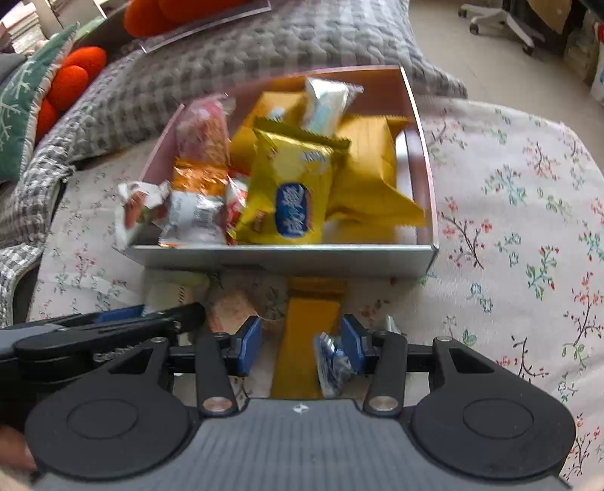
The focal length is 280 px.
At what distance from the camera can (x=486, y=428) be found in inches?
1.63

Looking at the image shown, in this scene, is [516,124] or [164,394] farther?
[516,124]

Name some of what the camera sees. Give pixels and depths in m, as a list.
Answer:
- gold bar packet [305,335]: 0.174 m
- box [286,257]: 0.172 m
- small silver-blue candy [332,362]: 0.153 m
- orange-pink packet [230,306]: 0.185 m

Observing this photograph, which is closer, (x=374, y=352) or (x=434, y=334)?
(x=374, y=352)

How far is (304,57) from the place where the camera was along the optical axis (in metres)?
0.246

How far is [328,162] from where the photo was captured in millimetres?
169

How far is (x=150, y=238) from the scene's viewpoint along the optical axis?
207 millimetres

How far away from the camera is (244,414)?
5.4cm

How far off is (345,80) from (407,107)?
0.235 feet

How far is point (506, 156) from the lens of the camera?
20.7 cm

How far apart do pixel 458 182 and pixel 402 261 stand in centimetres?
11.0

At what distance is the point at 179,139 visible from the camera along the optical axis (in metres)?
0.243

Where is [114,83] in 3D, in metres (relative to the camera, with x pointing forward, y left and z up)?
(0.336, 0.320, 0.301)

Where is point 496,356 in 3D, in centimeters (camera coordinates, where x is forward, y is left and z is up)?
(14.8, -13.4, -6.8)

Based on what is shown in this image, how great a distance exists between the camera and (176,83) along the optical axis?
0.934 ft

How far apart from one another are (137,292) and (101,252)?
3.64 inches

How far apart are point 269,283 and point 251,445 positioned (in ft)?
0.534

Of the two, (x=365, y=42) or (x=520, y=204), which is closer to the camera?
(x=520, y=204)
